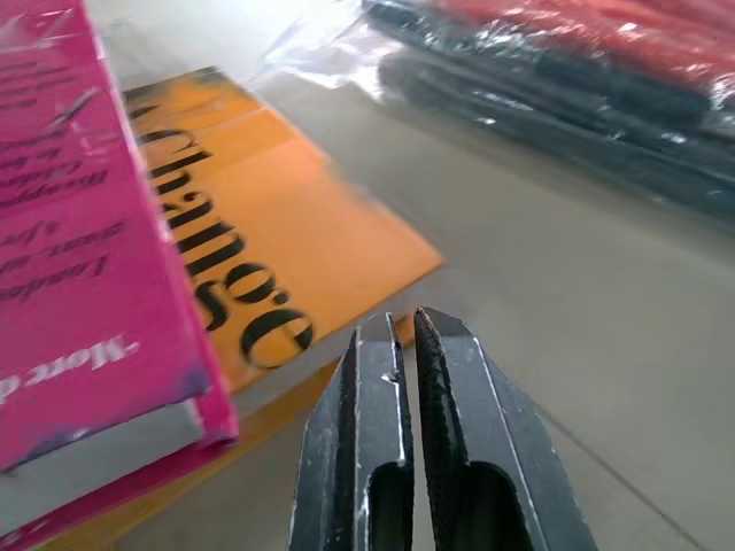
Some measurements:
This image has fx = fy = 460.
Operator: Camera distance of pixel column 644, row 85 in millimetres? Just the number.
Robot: 143
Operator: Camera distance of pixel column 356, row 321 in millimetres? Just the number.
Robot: 110
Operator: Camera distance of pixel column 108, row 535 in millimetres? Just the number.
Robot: 99
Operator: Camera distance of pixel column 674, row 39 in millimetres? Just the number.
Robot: 137
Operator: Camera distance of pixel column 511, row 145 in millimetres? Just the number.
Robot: 185
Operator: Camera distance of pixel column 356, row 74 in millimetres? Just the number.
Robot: 209
